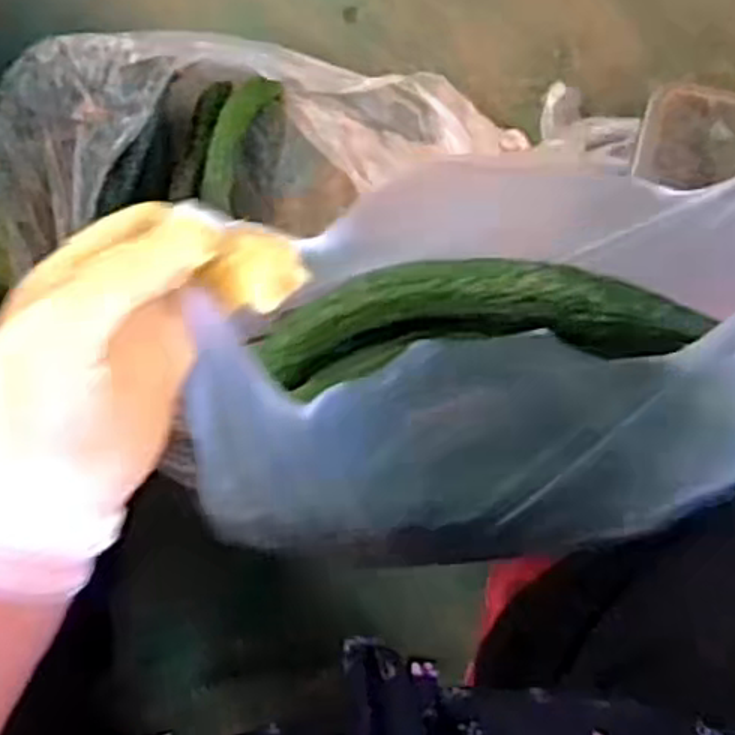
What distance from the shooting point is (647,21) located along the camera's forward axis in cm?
115.0

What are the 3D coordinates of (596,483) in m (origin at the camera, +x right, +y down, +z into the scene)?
(0.122, 0.062, 0.512)

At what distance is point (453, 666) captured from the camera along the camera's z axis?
3.231 ft

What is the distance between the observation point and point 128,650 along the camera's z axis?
865 mm

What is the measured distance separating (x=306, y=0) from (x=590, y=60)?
357 mm

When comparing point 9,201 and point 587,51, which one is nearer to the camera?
point 9,201

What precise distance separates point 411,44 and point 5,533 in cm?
96.3

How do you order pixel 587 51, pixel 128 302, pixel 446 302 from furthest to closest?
pixel 587 51 > pixel 446 302 > pixel 128 302

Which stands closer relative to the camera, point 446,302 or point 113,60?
point 446,302

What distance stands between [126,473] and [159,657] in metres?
0.606

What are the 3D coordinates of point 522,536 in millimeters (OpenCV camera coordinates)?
(90, 98, 554)

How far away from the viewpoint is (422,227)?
0.624m

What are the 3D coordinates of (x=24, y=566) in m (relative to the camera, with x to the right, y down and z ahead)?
(-0.115, 0.067, 0.317)

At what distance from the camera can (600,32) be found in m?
1.110

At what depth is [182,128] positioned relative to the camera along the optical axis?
1.059m

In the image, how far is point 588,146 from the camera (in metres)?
1.047

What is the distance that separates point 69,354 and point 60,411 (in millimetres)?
18

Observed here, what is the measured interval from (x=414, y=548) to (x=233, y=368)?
0.638 feet

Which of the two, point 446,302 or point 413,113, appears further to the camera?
point 413,113

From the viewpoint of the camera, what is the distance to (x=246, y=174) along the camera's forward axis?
1073 mm

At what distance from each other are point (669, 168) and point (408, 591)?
0.514 metres

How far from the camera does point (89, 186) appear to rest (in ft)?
2.915

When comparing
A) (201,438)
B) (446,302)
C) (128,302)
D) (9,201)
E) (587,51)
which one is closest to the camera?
(128,302)
